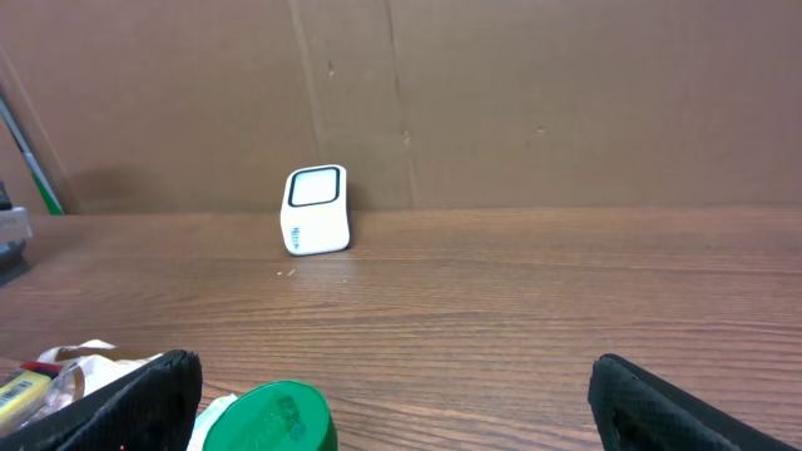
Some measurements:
Operator: Up or down in my own frame, to aim at the green cap near (x=277, y=420)?
Robot: down
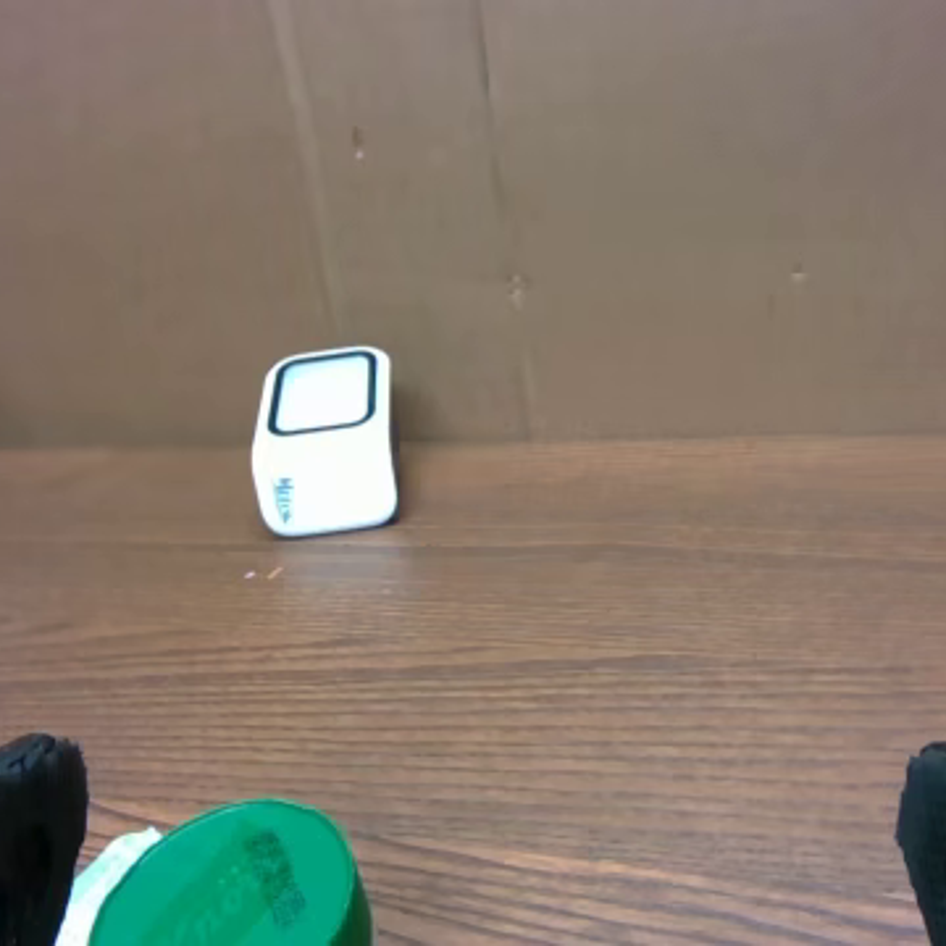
Operator: Up or down in my own frame, to aim at the green cap near (x=245, y=881)?
Robot: down
